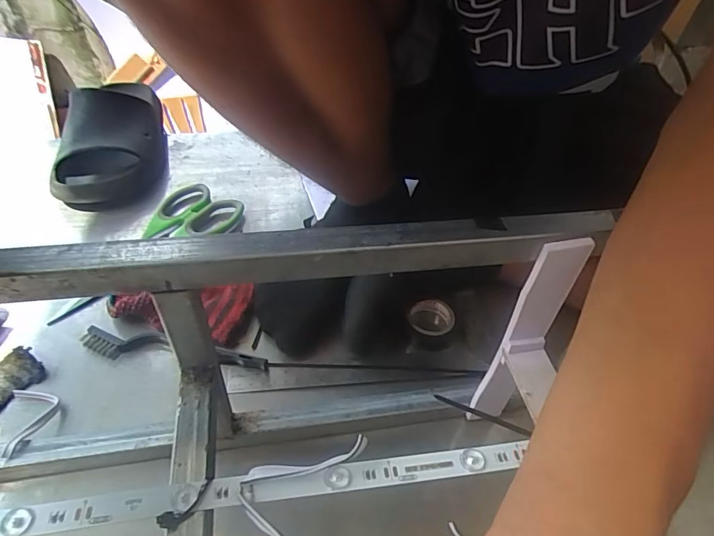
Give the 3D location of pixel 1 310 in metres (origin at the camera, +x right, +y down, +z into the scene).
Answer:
(-0.336, 0.040, 0.446)

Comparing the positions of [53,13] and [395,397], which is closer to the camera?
[395,397]

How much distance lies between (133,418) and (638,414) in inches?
13.55

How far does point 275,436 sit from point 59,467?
15.7cm

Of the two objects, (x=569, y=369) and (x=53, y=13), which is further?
(x=53, y=13)

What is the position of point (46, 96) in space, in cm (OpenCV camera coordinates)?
(-76.3, -42.2, 116.0)

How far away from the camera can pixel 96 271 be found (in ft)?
0.722

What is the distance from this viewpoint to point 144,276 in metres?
0.229

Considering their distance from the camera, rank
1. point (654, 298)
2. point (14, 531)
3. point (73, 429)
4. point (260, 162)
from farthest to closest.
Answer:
point (260, 162) → point (73, 429) → point (14, 531) → point (654, 298)

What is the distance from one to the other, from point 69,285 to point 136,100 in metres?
0.528

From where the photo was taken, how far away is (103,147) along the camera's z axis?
0.593 m

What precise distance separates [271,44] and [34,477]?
0.343 m

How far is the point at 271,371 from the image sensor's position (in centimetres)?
42.5

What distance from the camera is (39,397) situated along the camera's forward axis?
14.96 inches

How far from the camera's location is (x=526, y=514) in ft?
0.533

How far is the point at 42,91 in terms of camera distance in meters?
1.155

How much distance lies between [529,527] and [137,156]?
62.2 cm

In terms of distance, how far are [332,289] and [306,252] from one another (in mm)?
225

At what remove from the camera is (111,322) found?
0.441m

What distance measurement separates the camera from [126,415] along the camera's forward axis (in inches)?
14.56

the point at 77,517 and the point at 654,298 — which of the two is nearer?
the point at 654,298

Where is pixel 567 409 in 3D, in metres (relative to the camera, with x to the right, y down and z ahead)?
(0.082, 0.055, 0.183)

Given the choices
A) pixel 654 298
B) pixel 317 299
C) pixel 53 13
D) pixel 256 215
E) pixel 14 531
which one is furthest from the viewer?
pixel 53 13
